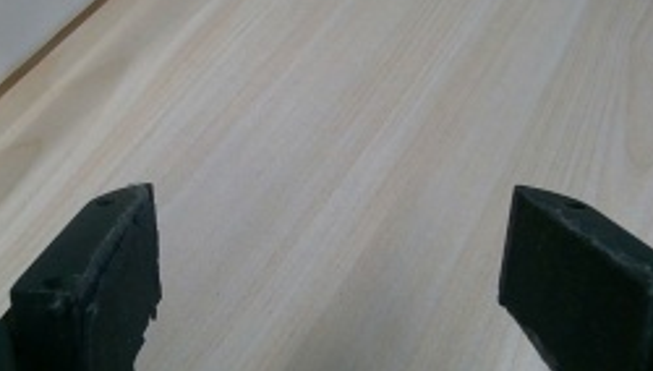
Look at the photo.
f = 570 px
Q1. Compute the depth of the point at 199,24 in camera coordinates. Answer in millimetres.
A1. The depth is 210 millimetres.

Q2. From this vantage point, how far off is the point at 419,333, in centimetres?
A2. The point at 419,333 sits about 15.6 centimetres away.

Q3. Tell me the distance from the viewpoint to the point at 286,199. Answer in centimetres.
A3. 17.4 centimetres.

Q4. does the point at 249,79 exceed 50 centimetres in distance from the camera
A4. No.

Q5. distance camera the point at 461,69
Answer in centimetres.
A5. Approximately 20.9 centimetres.

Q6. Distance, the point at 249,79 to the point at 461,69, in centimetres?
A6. Around 7.6 centimetres, point to point.

